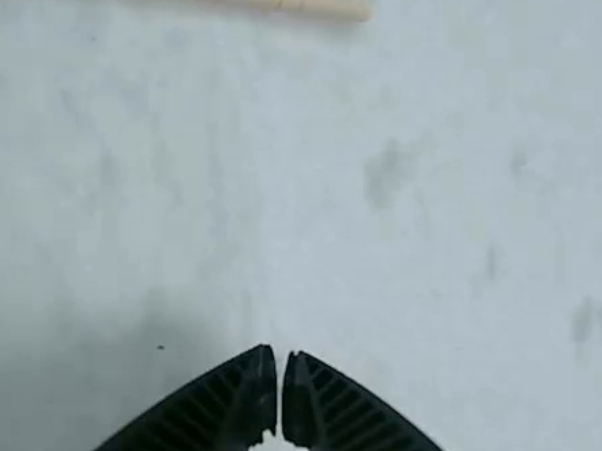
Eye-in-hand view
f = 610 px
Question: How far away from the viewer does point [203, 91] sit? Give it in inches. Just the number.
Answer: 6.9

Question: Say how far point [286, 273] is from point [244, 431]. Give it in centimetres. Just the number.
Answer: 6.6

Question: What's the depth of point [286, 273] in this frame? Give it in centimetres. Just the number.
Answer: 17.3

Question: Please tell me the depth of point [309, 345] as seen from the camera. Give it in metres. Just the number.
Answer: 0.172

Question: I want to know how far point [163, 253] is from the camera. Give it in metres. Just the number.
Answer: 0.162

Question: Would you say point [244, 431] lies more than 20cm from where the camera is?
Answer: No

